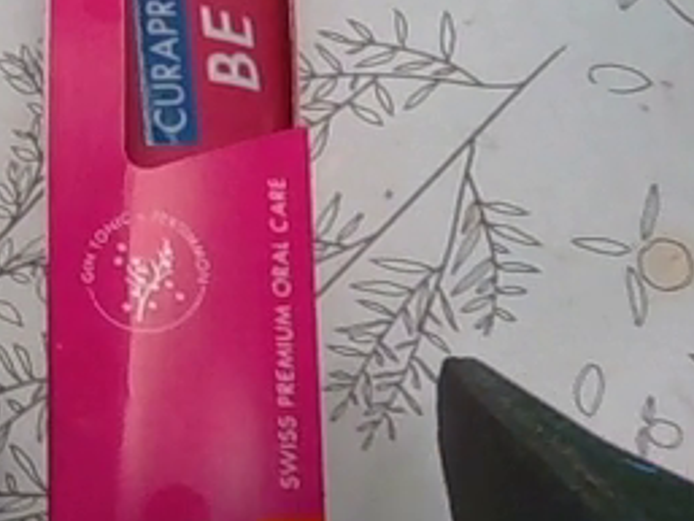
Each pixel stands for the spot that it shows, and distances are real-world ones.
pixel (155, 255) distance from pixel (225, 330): 1.3 cm
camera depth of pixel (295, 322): 13.6 cm
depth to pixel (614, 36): 19.3 cm
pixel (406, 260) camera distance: 17.9 cm
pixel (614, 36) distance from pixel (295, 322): 9.1 cm
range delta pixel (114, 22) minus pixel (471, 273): -3.9 cm
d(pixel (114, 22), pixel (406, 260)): 6.4 cm
